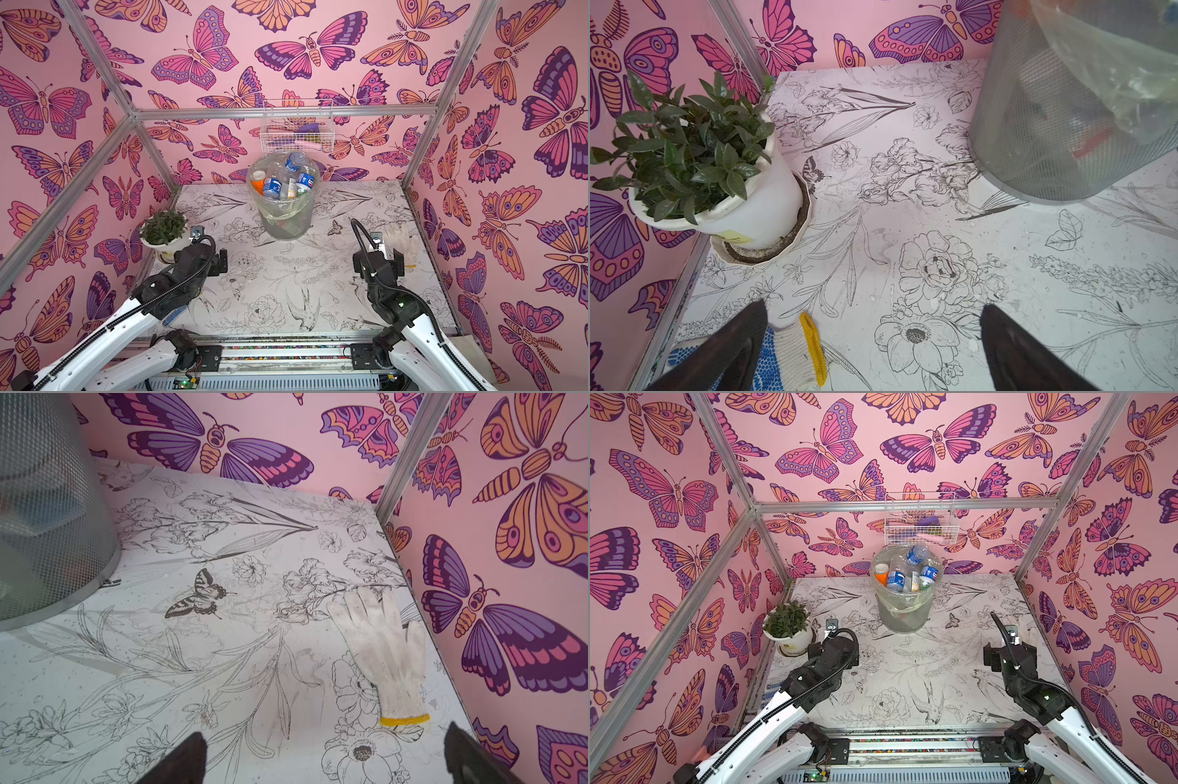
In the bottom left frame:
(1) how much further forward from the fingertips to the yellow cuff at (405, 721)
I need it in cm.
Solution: 15.7
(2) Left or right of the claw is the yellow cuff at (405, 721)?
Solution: right
